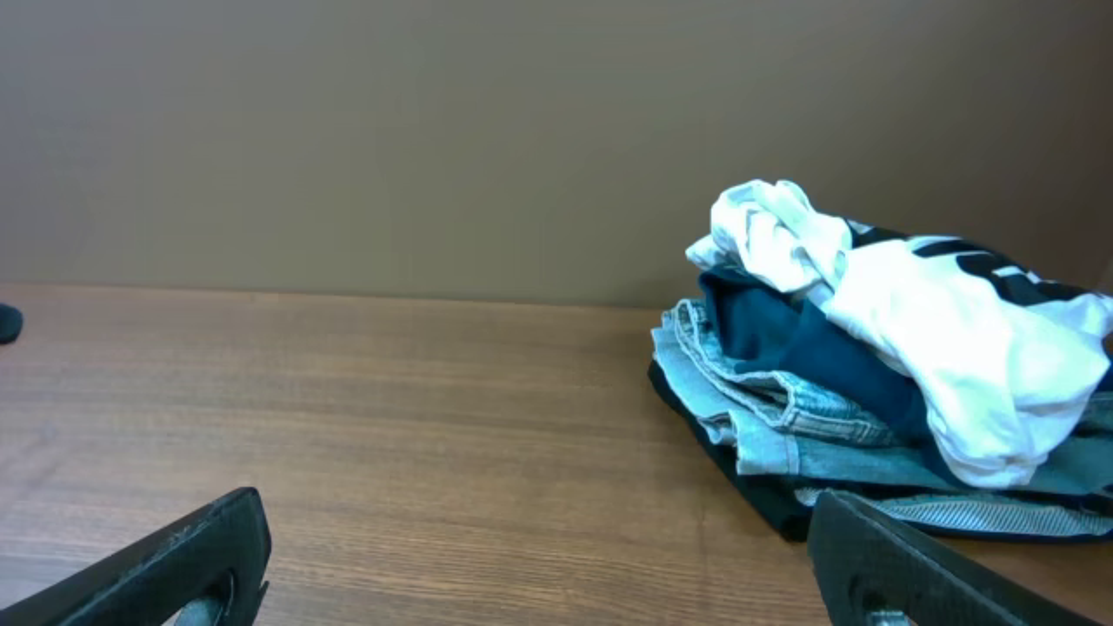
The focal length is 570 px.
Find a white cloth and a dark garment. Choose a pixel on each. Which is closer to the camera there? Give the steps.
White cloth: at (1006, 362), depth ≈ 28.8 cm
Dark garment: at (774, 331), depth ≈ 37.7 cm
Depths: 28.8 < 37.7
Answer: white cloth
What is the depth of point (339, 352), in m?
0.539
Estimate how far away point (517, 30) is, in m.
0.524
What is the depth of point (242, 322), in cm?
59.9
